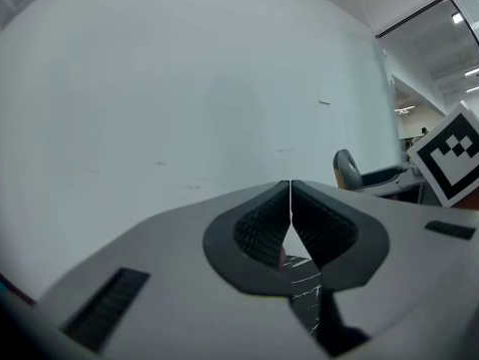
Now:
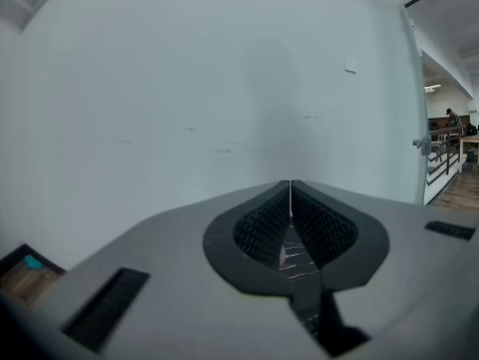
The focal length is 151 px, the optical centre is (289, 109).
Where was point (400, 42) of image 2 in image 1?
[373, 72]
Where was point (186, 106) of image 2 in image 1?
[155, 139]
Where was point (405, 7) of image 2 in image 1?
[376, 38]
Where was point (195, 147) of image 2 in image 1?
[164, 183]
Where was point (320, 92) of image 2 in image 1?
[293, 125]
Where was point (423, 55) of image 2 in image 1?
[395, 82]
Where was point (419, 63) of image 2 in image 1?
[391, 91]
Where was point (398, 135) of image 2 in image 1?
[373, 162]
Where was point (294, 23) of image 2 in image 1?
[269, 56]
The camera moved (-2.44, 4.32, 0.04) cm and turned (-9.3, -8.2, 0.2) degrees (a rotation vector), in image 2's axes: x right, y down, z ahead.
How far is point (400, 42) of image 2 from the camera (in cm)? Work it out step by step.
Match in image 1: (373, 72)
Lens distortion: too large to triangulate
Depth ≈ 115.4 cm
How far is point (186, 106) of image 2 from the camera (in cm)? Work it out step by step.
Match in image 1: (155, 139)
Lens distortion: too large to triangulate
Depth ≈ 51.4 cm
